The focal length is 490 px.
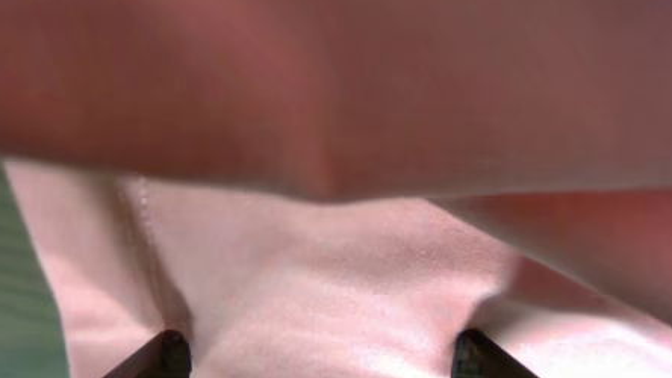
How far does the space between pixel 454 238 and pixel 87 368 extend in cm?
8.7

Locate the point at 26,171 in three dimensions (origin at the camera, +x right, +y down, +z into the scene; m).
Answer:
(-0.049, -0.003, 0.076)

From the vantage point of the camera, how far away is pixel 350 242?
87 millimetres

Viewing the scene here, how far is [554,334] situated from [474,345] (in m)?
0.02

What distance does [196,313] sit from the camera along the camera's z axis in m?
0.10

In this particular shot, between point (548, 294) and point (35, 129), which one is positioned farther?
point (548, 294)

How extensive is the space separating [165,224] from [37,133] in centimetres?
2.5

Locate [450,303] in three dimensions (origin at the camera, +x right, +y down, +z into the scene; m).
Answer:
(0.021, 0.021, 0.093)

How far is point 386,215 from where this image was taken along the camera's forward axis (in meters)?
0.09

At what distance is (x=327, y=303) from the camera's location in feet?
0.30

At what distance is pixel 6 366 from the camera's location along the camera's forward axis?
0.401 feet

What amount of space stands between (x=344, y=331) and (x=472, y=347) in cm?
2.5

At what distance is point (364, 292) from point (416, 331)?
0.01 metres

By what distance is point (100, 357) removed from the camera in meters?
0.11

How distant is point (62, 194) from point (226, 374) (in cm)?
5.1

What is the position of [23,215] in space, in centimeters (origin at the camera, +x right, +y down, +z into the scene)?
(-5.4, 0.5, 8.2)

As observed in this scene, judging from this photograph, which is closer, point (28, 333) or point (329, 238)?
point (329, 238)

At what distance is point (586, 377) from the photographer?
0.10 meters

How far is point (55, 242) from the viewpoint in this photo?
87mm

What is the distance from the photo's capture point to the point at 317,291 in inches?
3.60

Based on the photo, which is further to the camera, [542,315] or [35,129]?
[542,315]
